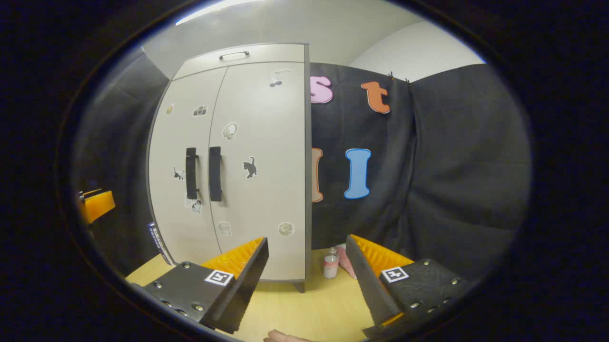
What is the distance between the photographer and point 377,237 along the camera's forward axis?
88.5 cm

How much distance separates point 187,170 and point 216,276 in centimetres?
35.1

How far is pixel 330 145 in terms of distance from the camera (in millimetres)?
758

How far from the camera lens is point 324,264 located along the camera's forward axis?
0.558 m

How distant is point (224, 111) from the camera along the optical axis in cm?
34.1

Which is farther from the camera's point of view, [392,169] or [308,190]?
[392,169]

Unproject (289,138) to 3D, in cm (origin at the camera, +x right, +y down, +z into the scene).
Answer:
(-4.0, -10.2, 36.8)

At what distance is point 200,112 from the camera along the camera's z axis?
1.080 feet

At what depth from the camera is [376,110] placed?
76.1 centimetres

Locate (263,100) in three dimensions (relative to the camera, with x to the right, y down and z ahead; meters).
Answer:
(-0.113, -0.227, 0.355)

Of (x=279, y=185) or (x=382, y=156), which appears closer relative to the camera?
(x=279, y=185)

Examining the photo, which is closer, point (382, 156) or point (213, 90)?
point (213, 90)

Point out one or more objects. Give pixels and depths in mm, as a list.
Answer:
- small can [330, 266]: 542 mm

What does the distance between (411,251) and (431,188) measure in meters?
0.549

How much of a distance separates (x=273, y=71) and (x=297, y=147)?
0.942ft

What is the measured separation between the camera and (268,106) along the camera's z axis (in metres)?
0.357

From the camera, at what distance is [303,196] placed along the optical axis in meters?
0.381

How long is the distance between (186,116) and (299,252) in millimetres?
574
